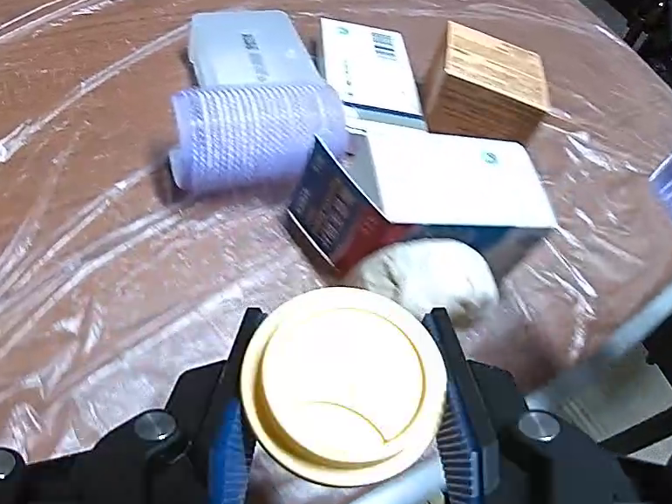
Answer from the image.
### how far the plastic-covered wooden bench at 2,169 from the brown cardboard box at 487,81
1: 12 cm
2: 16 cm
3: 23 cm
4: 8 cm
3

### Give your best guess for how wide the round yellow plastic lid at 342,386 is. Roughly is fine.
4 cm

